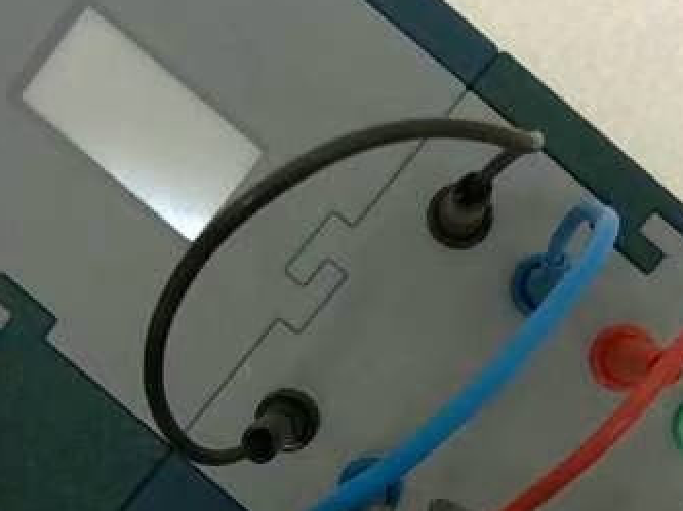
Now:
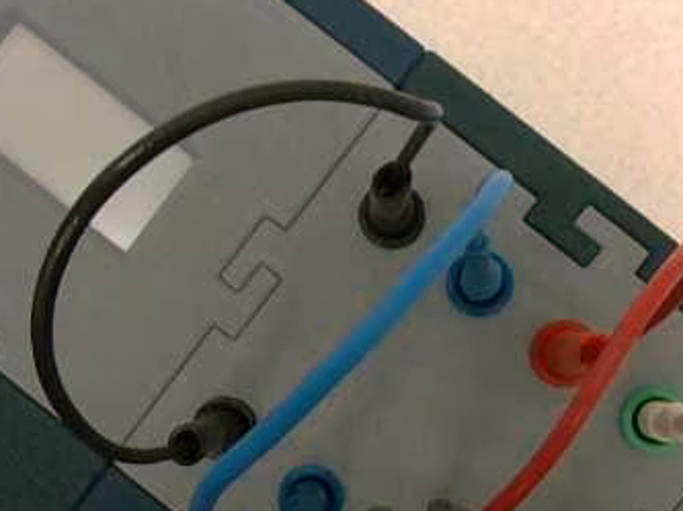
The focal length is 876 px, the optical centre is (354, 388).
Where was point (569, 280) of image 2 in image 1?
[631, 285]
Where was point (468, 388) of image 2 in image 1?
[527, 389]
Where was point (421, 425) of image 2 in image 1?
[479, 423]
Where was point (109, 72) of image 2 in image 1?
[180, 61]
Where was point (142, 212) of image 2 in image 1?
[209, 200]
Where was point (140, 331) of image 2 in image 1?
[205, 321]
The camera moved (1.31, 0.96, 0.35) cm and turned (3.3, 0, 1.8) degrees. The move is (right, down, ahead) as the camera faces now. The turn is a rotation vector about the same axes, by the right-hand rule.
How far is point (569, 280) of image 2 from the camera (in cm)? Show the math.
Match in image 1: (631, 285)
Lens distortion: small
Corrected for the turn = (631, 285) rotated by (-3.3, 0, -1.8) degrees = (627, 327)
Disparity in x = 627 − 569 = 58 px
Pixels from centre = 627 − 354 = 273 px
Depth = (focal length × move right − pixels from centre × move ahead) / disparity = (876 × 1.31 − 273 × 0.35) / 58 = (1147.56 − 95.55) / 58 = 1052.01 / 58 = 18.1 cm
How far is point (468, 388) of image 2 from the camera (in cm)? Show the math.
Match in image 1: (527, 389)
Lens distortion: small
Corrected for the turn = (527, 389) rotated by (-3.3, 0, -1.8) degrees = (528, 434)
Disparity in x = 528 − 468 = 60 px
Pixels from centre = 528 − 354 = 174 px
Depth = (focal length × move right − pixels from centre × move ahead) / disparity = (876 × 1.31 − 174 × 0.35) / 60 = (1147.56 − 60.9) / 60 = 1086.66 / 60 = 18.1 cm
